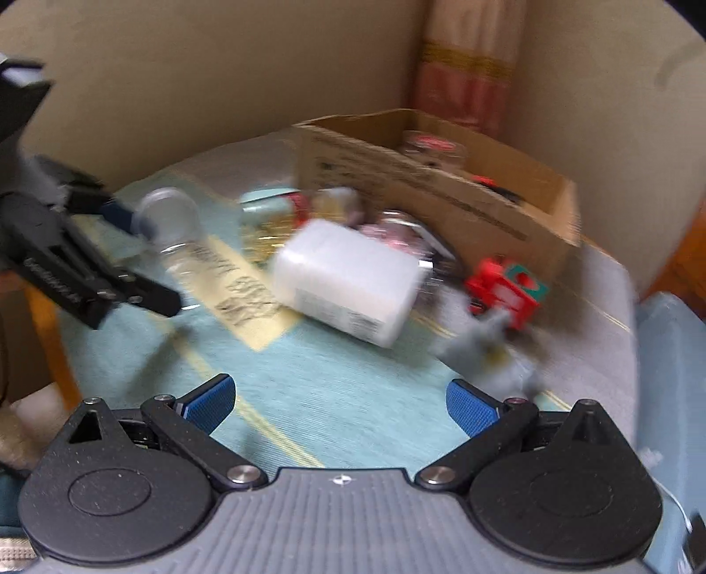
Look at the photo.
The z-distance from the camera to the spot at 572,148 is 764 mm.
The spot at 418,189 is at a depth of 236 mm.
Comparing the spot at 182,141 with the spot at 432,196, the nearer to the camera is the spot at 432,196.
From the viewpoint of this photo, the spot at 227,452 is 64 mm away.
